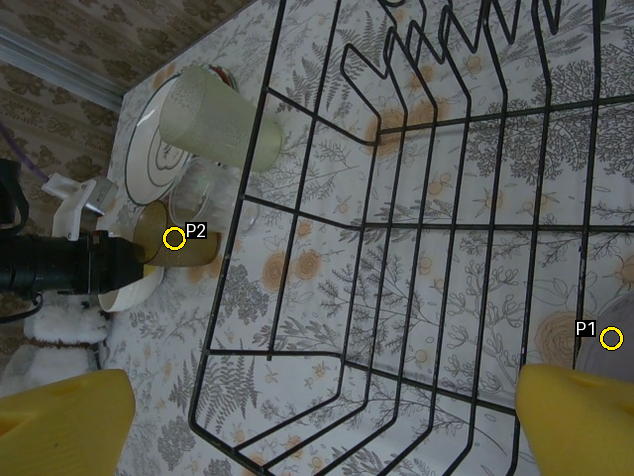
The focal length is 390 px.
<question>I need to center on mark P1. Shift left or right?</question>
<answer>right</answer>
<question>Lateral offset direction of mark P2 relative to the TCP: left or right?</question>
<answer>left</answer>
